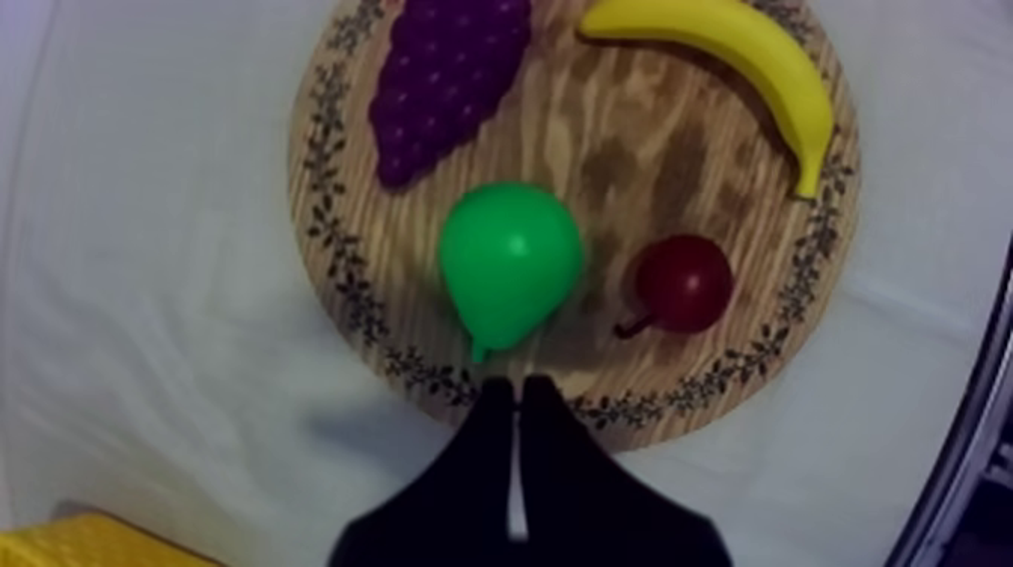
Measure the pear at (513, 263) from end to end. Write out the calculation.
Actual span ≈ 7.3 cm
Opposite edges: (483, 186), (538, 327)
Span in the image = sqrt((538 - 483)^2 + (327 - 186)^2) = 151 px
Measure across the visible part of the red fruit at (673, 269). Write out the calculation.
Actual span ≈ 4.9 cm
Opposite edges: (672, 236), (677, 332)
Span in the image = sqrt((677 - 672)^2 + (332 - 236)^2) = 96 px
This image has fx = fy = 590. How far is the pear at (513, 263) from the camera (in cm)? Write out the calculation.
Depth = focal length * actual span / span in the image = 590 * 7.3 / 151 = 28.5 cm
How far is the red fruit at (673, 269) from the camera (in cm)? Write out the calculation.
Depth = focal length * actual span / span in the image = 590 * 4.9 / 96 = 30.1 cm
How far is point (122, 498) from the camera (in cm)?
36.9
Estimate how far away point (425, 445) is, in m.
0.34
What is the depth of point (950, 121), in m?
0.29
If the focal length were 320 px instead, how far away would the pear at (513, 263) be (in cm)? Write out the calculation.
Depth = focal length * actual span / span in the image = 320 * 7.3 / 151 = 15.5 cm
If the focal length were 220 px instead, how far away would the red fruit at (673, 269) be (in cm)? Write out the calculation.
Depth = focal length * actual span / span in the image = 220 * 4.9 / 96 = 11.2 cm
